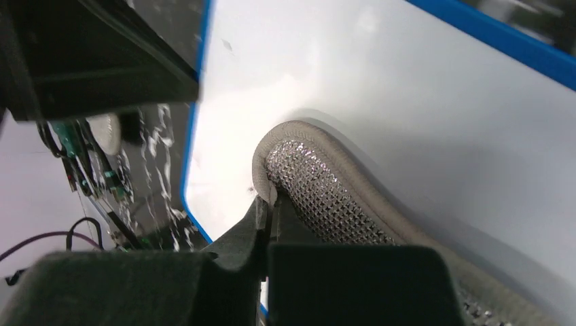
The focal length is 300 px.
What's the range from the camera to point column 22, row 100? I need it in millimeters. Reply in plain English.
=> The distance from the camera to point column 22, row 100 is 126 millimeters.
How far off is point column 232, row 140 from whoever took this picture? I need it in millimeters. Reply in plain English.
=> The distance from the camera to point column 232, row 140 is 176 millimeters.
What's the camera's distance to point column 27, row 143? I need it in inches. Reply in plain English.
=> Measured from the camera, point column 27, row 143 is 20.8 inches away.
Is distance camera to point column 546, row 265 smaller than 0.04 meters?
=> Nope
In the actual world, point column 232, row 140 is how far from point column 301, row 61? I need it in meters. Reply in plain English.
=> The estimated distance from point column 301, row 61 to point column 232, row 140 is 0.070 meters.
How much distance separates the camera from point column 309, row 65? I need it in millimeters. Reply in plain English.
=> Point column 309, row 65 has a depth from the camera of 123 millimeters.
